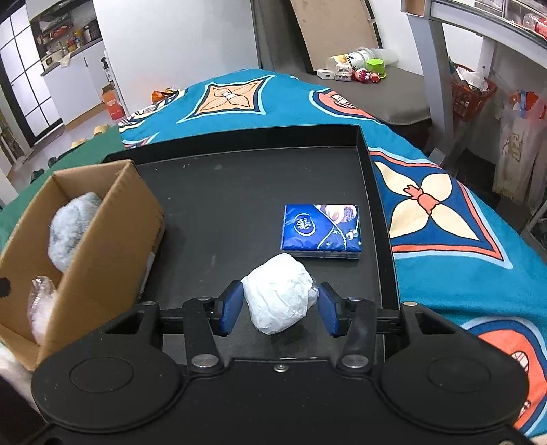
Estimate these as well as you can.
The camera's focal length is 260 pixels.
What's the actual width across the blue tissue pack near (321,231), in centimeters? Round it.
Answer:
The blue tissue pack near (321,231) has a width of 7cm.
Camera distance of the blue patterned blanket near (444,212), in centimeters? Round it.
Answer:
The z-distance from the camera to the blue patterned blanket near (444,212) is 24cm.
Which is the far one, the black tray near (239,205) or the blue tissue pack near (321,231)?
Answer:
Seen from the camera, of the black tray near (239,205) and the blue tissue pack near (321,231) the further one is the black tray.
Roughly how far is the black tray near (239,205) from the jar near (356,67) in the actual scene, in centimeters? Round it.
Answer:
A straight line from the black tray near (239,205) to the jar near (356,67) would be 59cm long.
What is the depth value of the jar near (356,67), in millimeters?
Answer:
In this image, the depth of the jar near (356,67) is roughly 598mm.
